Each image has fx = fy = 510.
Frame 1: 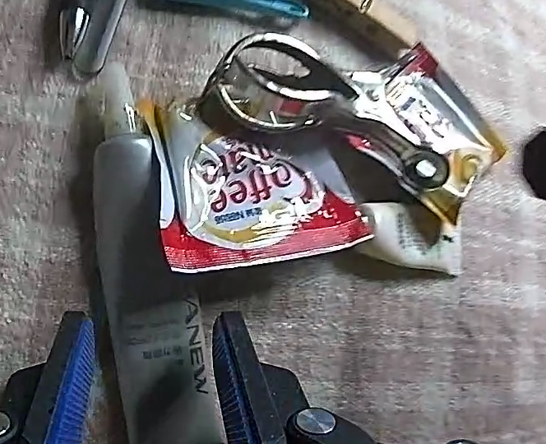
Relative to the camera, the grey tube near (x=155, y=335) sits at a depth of 5.0 inches.
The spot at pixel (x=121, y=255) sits 4.9 inches from the camera.
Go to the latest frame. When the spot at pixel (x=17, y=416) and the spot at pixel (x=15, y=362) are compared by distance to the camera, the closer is the spot at pixel (x=17, y=416).
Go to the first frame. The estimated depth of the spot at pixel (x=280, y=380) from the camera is 3.9 inches.
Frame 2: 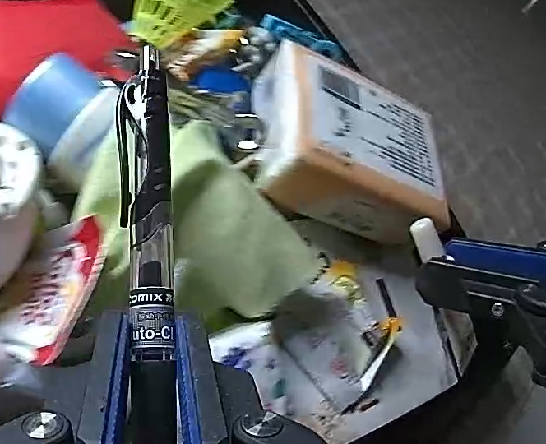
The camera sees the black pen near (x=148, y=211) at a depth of 4.9 inches.
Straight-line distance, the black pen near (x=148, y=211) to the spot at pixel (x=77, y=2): 7.9 inches.
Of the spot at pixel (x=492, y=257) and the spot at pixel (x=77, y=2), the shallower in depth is the spot at pixel (x=492, y=257).
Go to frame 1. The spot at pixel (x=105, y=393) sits 4.9 inches from the camera.
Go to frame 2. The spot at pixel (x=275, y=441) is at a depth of 3.0 inches.
